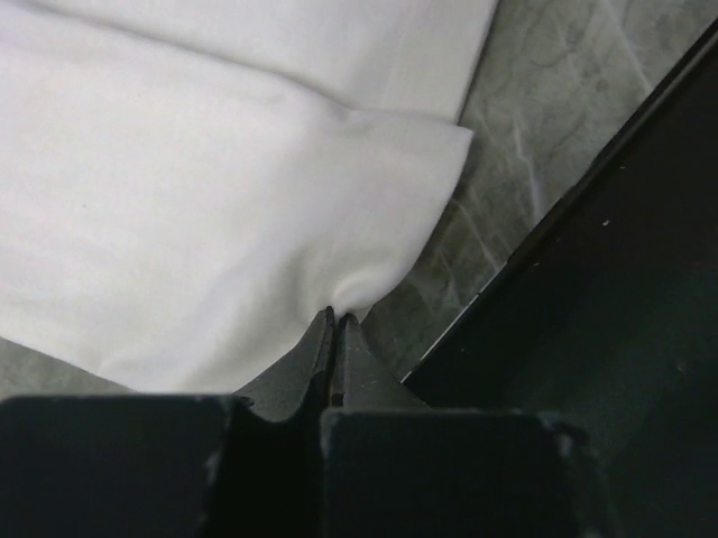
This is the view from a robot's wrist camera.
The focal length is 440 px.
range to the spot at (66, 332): 15.9 centimeters
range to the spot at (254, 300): 14.7 centimeters
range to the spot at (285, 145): 14.4 centimeters
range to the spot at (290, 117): 14.3 centimeters
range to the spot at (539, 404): 15.0 centimeters
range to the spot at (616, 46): 14.0 centimeters
